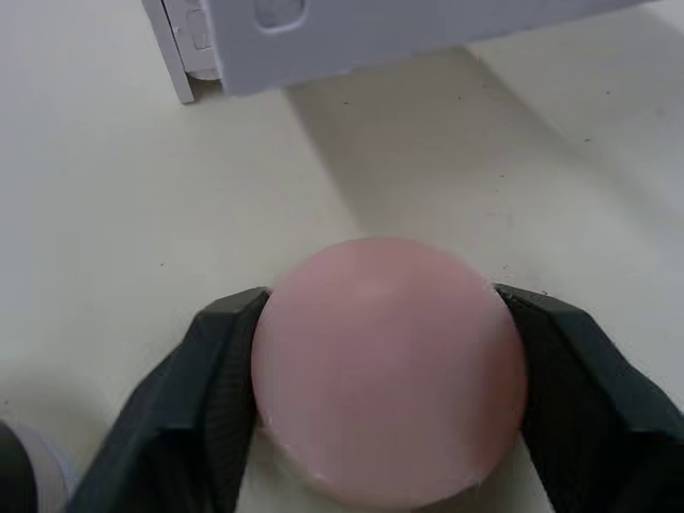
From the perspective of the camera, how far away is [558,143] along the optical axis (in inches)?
5.54

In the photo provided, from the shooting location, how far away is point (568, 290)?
105mm

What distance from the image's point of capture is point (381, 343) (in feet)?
0.263

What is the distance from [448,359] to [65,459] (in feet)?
0.260

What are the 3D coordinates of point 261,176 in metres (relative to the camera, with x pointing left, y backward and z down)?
(0.026, -0.133, -0.024)

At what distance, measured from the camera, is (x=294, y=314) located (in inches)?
3.33

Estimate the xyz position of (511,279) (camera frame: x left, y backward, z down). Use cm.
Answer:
(-4.3, -10.7, 0.7)

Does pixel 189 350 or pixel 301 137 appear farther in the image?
pixel 301 137

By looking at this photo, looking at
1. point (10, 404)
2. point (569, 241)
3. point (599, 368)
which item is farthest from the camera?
point (569, 241)

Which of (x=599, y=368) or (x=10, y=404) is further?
(x=10, y=404)

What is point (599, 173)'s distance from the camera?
133 millimetres

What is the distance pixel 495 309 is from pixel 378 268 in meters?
0.025

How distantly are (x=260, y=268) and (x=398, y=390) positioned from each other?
5.3 cm

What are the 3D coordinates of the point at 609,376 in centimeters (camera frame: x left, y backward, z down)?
(-4.0, -6.3, 1.9)

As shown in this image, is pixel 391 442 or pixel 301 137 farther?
pixel 301 137

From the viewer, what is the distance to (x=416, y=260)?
0.301ft

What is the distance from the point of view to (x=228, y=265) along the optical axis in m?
0.113

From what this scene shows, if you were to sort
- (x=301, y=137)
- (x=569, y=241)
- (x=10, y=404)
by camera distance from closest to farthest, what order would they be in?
(x=10, y=404), (x=569, y=241), (x=301, y=137)

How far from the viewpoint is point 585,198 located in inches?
4.97

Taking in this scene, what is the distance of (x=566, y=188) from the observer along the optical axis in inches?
5.07

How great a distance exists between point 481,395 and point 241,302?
5.1cm

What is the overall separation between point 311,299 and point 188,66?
0.091 m

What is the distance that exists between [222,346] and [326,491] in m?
0.030
